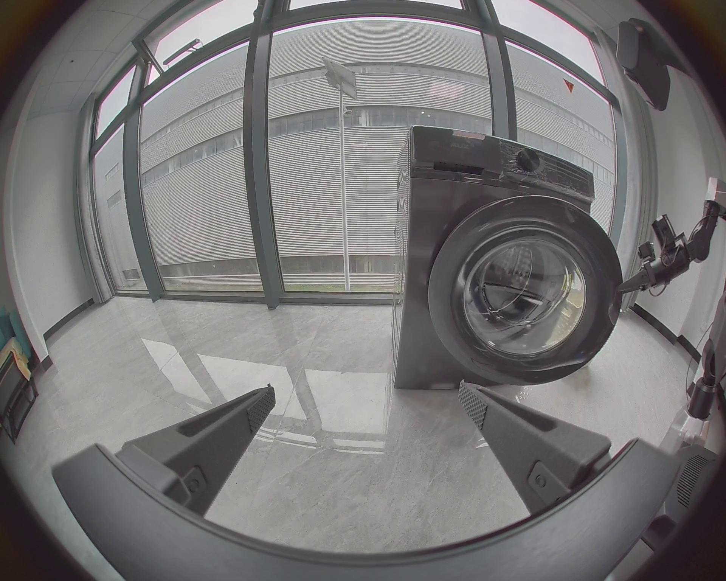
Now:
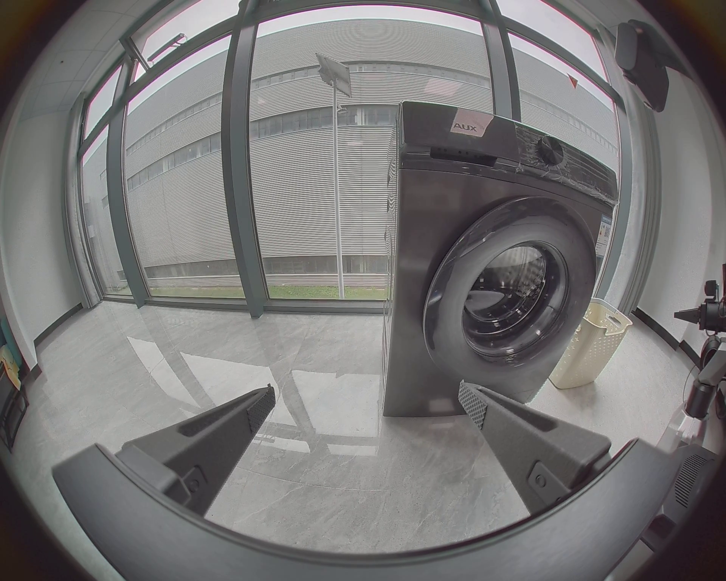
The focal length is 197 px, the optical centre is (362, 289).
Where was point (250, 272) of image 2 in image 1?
[269, 266]
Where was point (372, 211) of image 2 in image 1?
[377, 210]
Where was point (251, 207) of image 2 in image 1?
[270, 205]
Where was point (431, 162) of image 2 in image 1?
[434, 173]
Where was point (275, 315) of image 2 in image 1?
[291, 306]
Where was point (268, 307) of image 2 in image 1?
[284, 299]
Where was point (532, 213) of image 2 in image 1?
[513, 210]
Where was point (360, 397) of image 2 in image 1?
[373, 373]
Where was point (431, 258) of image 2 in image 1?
[434, 245]
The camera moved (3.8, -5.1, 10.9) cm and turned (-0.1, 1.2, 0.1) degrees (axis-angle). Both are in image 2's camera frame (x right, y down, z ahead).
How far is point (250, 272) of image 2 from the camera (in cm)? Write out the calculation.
Match in image 1: (269, 266)
Lens distortion: too large to triangulate
Depth ~ 108.1 cm
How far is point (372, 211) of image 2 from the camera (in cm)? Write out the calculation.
Match in image 1: (377, 210)
Lens distortion: small
Without the rotation = (377, 210) rotated by (0.1, -1.2, -0.1) degrees = (373, 210)
Parallax in x = 373 - 372 = 1 px, too small to triangulate
Depth ~ 103.4 cm
